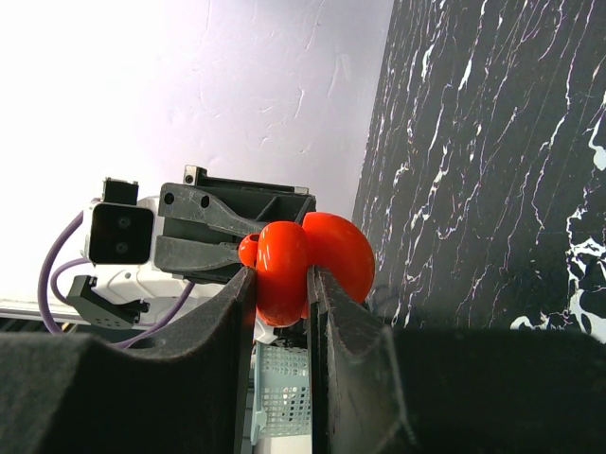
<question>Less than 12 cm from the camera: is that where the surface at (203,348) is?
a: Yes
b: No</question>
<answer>a: Yes</answer>
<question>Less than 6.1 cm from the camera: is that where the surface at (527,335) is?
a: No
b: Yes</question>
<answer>b: Yes</answer>
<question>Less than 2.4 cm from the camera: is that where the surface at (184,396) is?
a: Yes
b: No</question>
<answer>b: No</answer>
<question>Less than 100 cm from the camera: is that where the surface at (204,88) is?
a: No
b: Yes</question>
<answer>b: Yes</answer>
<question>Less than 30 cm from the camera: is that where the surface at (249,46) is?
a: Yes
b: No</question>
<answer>b: No</answer>
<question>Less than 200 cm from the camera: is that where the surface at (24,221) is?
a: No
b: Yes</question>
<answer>b: Yes</answer>
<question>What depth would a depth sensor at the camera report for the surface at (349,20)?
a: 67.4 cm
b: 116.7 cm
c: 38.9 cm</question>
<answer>a: 67.4 cm</answer>
